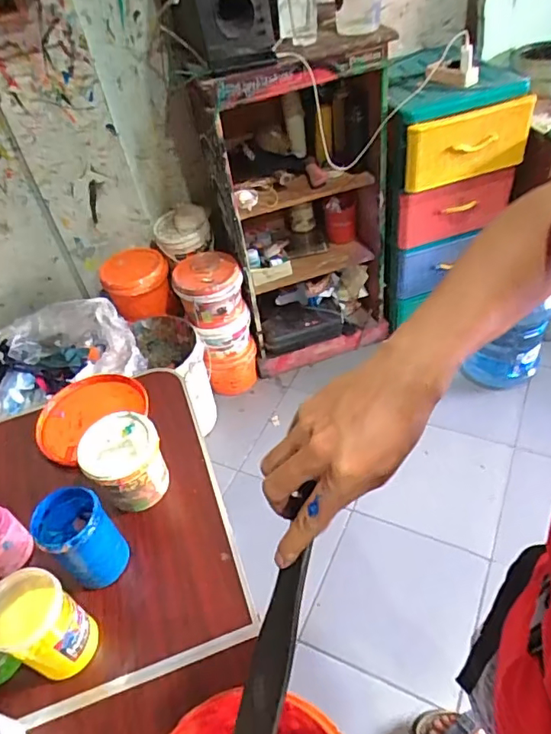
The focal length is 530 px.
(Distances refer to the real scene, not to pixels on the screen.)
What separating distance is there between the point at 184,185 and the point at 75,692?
159.6 cm

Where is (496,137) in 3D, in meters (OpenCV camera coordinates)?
(0.621, -0.645, 1.491)

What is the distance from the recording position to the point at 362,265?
191.3cm

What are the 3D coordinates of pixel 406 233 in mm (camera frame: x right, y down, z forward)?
(413, -423, 1674)

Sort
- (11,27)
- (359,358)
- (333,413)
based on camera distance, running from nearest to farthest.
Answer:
(333,413) → (11,27) → (359,358)

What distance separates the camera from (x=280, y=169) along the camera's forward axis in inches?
64.66

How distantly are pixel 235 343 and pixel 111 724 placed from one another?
4.182ft

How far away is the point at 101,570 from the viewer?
0.813m

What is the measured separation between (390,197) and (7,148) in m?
1.191

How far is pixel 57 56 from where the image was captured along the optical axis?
1445 mm

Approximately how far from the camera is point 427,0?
1.561 m

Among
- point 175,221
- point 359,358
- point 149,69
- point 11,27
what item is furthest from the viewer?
point 359,358

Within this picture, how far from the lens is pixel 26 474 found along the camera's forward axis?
100.5 centimetres

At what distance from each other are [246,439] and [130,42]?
4.246 ft

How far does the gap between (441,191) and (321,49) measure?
0.538 m

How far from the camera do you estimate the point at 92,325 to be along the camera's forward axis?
170.2 centimetres

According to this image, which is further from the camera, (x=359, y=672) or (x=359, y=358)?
(x=359, y=358)

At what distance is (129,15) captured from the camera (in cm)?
142.5

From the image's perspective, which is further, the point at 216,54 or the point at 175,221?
the point at 175,221

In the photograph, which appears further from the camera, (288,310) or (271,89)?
(288,310)

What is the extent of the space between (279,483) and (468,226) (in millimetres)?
1648

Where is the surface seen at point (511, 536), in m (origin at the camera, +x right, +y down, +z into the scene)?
(0.696, 0.498, 1.564)

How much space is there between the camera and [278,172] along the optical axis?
163.1 centimetres
